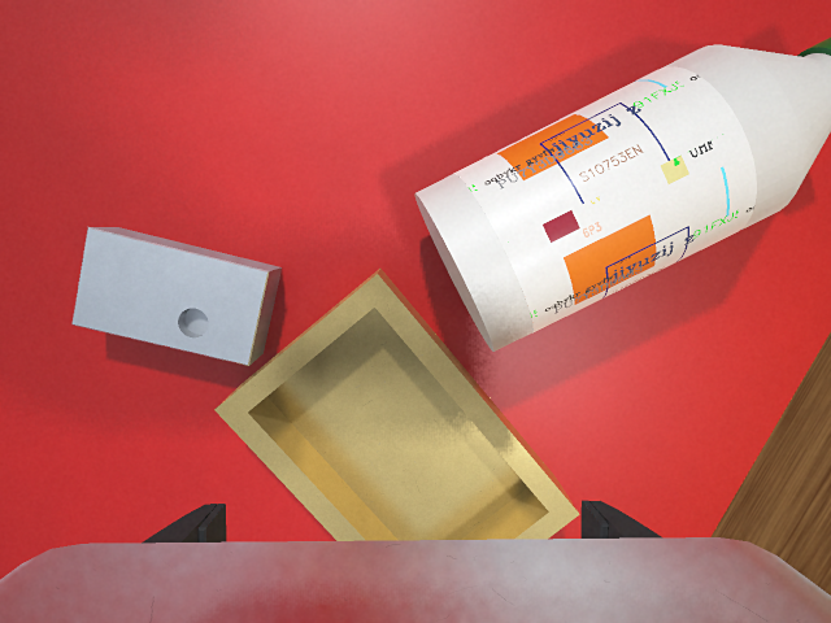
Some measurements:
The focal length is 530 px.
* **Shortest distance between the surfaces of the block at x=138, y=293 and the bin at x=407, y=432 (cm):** 0.4
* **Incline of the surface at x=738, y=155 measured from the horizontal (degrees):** 6
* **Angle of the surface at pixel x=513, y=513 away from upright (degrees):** 0
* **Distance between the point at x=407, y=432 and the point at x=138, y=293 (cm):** 11.9
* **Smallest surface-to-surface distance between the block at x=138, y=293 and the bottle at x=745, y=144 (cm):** 6.2
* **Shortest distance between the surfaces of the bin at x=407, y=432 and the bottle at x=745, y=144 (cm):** 1.4
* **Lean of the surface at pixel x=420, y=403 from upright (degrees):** 90
